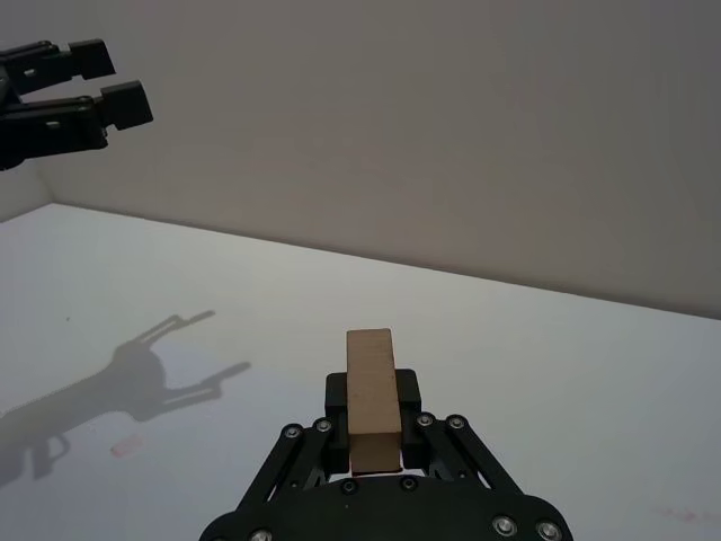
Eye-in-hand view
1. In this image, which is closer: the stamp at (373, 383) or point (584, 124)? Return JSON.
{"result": "stamp at (373, 383)"}
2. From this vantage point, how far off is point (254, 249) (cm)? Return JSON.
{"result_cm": 51.3}
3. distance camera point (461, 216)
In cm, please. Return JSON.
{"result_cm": 41.8}
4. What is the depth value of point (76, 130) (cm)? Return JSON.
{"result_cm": 21.4}
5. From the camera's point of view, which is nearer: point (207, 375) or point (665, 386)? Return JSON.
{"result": "point (665, 386)"}
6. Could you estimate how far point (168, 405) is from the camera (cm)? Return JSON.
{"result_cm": 32.3}
